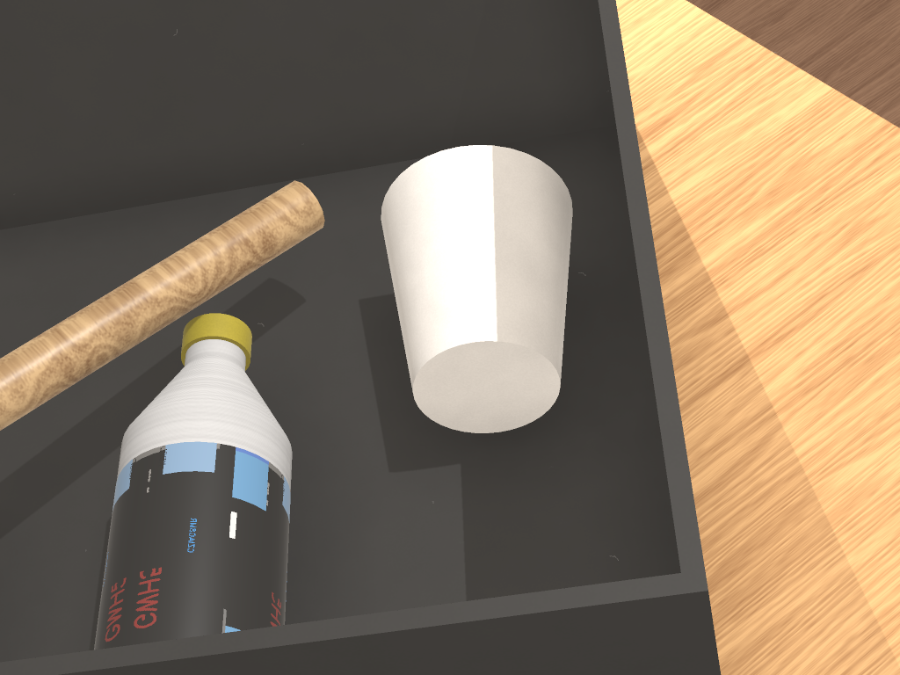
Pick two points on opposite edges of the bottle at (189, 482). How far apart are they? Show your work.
Physical size ≈ 6.8 cm
Edges: (116, 479), (290, 487)
Apparent size = √((290 - 116)² + (487 - 479)²) = 174 px
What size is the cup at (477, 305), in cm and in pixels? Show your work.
Physical size ≈ 12.0 cm
Edges: (477, 145), (477, 432)
Apparent size = 432 - 145 = 287 px
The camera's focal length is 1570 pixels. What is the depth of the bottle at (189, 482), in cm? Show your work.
Distance = focal length × physical size / apparent size = 1570 × 6.8 / 174 = 61.4 cm
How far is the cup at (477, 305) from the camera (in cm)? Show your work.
Distance = focal length × physical size / apparent size = 1570 × 12.0 / 287 = 65.6 cm
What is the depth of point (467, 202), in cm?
64.3
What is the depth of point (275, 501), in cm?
61.1
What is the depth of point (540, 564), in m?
0.621
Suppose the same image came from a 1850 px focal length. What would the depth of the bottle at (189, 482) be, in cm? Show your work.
Distance = focal length × physical size / apparent size = 1850 × 6.8 / 174 = 72.3 cm
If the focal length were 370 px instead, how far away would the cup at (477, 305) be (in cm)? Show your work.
Distance = focal length × physical size / apparent size = 370 × 12.0 / 287 = 15.5 cm
